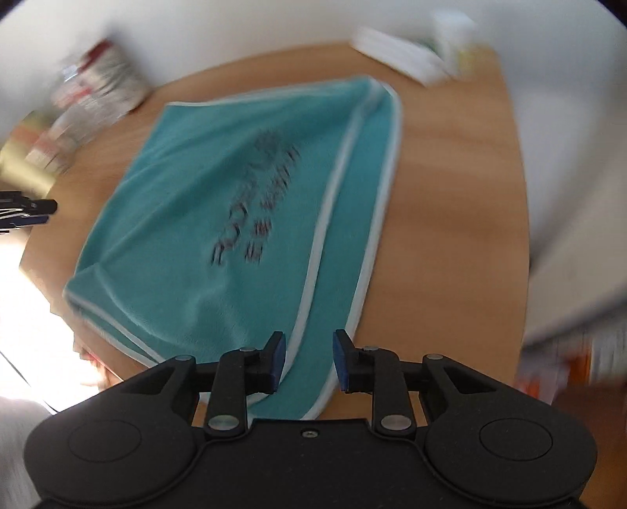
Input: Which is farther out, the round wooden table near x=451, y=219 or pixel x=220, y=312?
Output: Between the round wooden table near x=451, y=219 and pixel x=220, y=312, the more distant from the lens is pixel x=220, y=312.
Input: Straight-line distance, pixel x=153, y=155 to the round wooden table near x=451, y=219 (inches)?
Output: Pixel x=153, y=155 and the round wooden table near x=451, y=219 are 16.0 inches apart.
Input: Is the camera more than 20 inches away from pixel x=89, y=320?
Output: no
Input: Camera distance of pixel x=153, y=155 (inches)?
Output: In camera coordinates, pixel x=153, y=155 has a depth of 15.1 inches.
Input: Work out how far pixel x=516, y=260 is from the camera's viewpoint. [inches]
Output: Pixel x=516, y=260 lies at roughly 7.2 inches from the camera.
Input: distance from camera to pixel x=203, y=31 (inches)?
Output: The depth of pixel x=203, y=31 is 13.4 inches.
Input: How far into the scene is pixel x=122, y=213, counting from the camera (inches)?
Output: Measured from the camera, pixel x=122, y=213 is 13.9 inches away.
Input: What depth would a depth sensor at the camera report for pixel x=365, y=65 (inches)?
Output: The distance from the camera to pixel x=365, y=65 is 12.2 inches.
